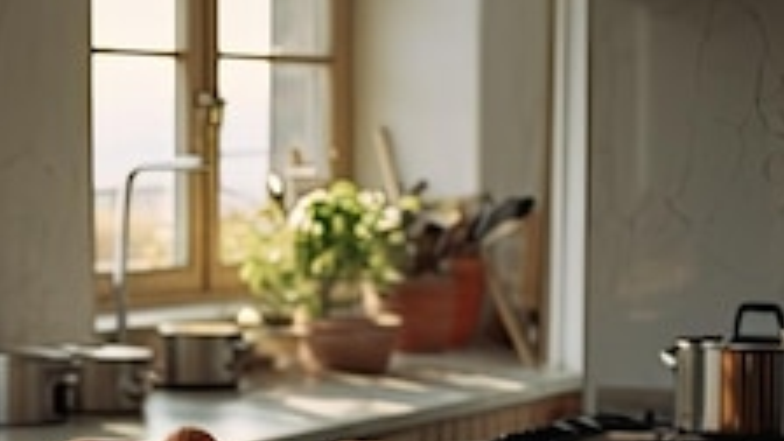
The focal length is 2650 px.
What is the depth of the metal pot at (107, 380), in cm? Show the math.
Opposite edges: (72, 379), (151, 379)
Actual size ≈ 13.3 cm
Apparent size = 151 - 72 = 79 px
Distance from the camera = focal length · actual size / apparent size = 2650 · 13.3 / 79 = 446.1 cm
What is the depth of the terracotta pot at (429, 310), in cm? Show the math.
Opposite edges: (385, 300), (484, 300)
Actual size ≈ 20.6 cm
Apparent size = 484 - 385 = 99 px
Distance from the camera = focal length · actual size / apparent size = 2650 · 20.6 / 99 = 551.4 cm
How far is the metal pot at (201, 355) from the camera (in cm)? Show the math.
Opposite edges: (155, 355), (247, 355)
Actual size ≈ 16.6 cm
Apparent size = 247 - 155 = 92 px
Distance from the camera = focal length · actual size / apparent size = 2650 · 16.6 / 92 = 478.2 cm
